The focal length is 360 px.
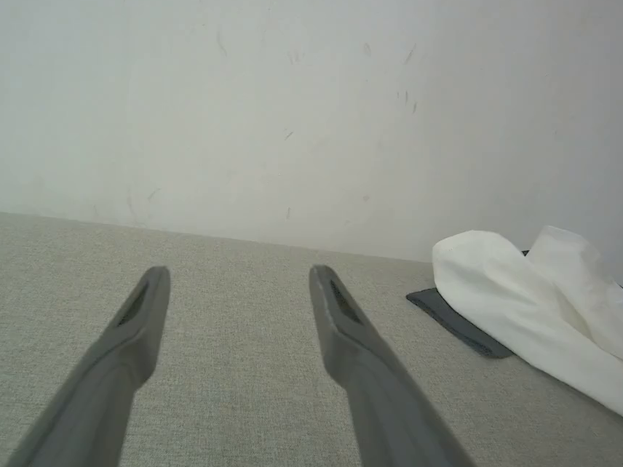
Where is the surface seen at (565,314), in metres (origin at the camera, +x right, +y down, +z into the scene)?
(0.233, 0.075, 0.365)

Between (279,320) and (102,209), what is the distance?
0.400m

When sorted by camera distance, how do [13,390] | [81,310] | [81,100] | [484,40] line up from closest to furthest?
[13,390]
[81,310]
[81,100]
[484,40]

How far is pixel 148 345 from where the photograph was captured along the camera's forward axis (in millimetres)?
75

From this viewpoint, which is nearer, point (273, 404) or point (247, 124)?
point (273, 404)

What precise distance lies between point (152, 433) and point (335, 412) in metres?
0.120

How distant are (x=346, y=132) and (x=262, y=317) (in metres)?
0.349

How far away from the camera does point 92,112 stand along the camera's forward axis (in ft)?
1.520

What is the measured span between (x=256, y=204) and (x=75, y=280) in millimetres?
333

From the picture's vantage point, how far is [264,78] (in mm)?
495

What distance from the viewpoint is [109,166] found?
0.508 meters

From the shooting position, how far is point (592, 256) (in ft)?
1.224

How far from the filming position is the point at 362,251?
0.680m

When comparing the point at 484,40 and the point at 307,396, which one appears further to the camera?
the point at 484,40

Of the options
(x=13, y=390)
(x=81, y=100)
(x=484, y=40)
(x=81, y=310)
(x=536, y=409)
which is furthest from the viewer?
(x=484, y=40)

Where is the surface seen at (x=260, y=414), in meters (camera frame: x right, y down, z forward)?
(-0.033, 0.118, 0.231)

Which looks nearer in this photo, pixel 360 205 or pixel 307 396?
pixel 307 396

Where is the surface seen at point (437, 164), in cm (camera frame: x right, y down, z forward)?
(20.2, -11.4, 62.0)

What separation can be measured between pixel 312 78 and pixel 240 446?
462 mm

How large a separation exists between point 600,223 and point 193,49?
808 millimetres

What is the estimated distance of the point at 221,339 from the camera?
0.278m

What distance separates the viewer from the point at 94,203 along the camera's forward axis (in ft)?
1.741

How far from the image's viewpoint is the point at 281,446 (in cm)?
21.7
